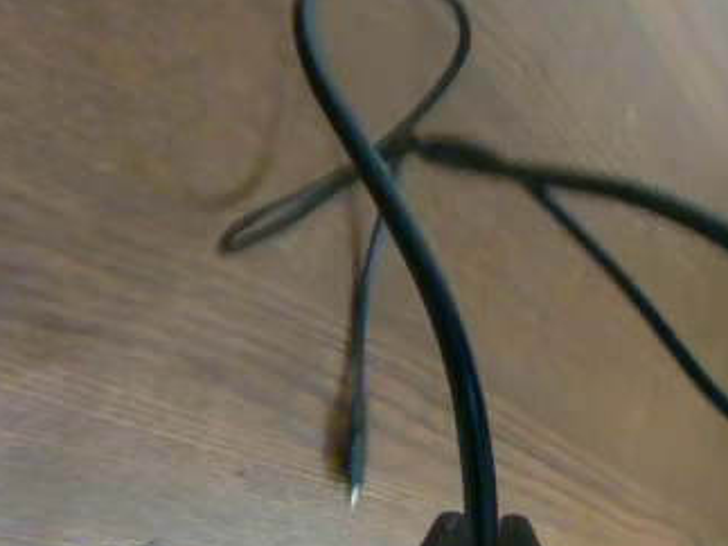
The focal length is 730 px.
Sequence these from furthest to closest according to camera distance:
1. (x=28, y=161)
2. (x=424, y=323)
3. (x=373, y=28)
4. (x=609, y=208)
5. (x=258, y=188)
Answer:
(x=609, y=208), (x=424, y=323), (x=373, y=28), (x=258, y=188), (x=28, y=161)

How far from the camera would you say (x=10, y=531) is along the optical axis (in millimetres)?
220

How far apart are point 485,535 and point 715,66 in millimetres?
483

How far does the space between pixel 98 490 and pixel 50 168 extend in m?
0.10

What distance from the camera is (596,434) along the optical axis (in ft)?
1.36

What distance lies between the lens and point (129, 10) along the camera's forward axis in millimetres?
229

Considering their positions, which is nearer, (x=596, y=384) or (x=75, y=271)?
(x=75, y=271)

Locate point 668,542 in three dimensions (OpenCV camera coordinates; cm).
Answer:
(21.7, 19.4, 49.1)

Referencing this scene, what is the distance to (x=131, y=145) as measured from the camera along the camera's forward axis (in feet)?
0.76

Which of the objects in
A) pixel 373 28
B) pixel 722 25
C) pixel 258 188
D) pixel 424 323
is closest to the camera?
pixel 258 188

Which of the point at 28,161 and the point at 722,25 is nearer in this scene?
the point at 28,161

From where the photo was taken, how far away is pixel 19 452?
0.22 meters

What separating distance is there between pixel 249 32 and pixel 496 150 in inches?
5.12

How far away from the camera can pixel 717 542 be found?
551 millimetres

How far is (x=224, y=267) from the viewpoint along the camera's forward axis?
0.26 metres

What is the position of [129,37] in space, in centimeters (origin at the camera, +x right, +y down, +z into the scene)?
(-6.6, -6.8, 22.9)

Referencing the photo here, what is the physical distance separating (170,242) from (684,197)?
34.9 cm

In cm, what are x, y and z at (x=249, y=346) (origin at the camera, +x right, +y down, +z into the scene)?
(-3.8, 2.5, 26.3)

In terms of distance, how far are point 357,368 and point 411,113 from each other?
10.5 cm

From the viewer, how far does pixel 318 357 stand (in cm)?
28.2

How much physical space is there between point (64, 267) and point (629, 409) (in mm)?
339

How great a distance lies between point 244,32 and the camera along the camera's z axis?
0.25 meters

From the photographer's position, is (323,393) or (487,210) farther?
(487,210)
